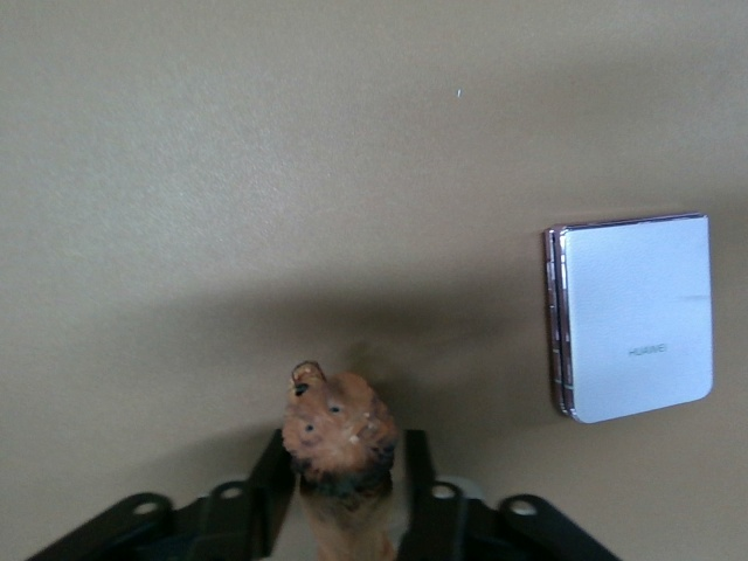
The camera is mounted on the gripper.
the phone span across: 3.0 inches
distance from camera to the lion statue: 5.0 inches
